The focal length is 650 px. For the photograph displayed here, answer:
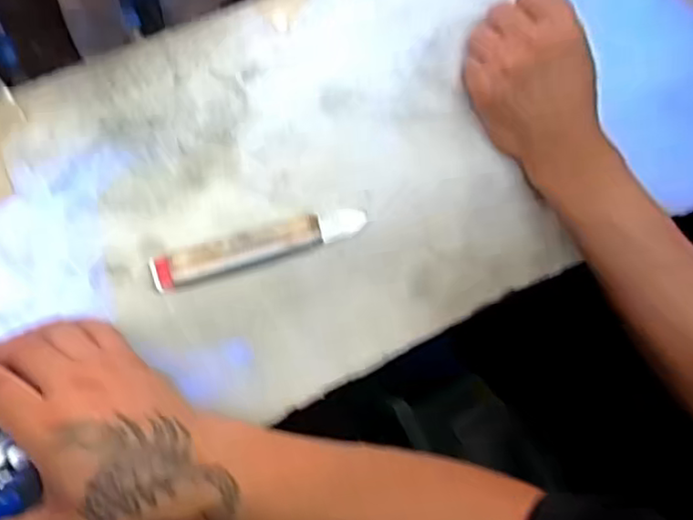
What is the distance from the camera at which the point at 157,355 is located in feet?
1.473

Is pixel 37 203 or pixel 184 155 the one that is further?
pixel 184 155

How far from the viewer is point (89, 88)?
0.451m

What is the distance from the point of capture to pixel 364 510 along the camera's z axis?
0.380 metres

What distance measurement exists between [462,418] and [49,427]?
2.877 feet

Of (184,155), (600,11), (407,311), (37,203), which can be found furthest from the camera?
(600,11)

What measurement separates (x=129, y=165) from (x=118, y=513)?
0.246 m

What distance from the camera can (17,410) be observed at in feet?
1.032

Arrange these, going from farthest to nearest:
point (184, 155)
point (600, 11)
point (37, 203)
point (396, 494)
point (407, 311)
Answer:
point (600, 11)
point (407, 311)
point (184, 155)
point (37, 203)
point (396, 494)

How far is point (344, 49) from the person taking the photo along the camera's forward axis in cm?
52.3

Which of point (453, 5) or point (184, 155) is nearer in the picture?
point (184, 155)

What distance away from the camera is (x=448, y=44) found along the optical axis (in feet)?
1.792

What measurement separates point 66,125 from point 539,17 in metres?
0.350

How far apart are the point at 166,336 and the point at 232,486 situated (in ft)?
0.486

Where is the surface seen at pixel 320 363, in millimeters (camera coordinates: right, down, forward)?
(-21, 76, 482)

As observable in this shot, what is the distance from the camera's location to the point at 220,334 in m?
0.468

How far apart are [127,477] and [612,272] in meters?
0.360

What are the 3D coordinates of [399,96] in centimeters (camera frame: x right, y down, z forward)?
(3.8, -12.9, 53.2)

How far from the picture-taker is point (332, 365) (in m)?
0.486

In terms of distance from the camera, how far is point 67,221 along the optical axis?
436mm

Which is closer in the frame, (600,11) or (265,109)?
(265,109)

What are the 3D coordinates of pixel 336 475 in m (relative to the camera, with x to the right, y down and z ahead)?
(-0.008, 0.125, 0.384)

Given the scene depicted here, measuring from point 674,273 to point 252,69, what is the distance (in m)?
0.320
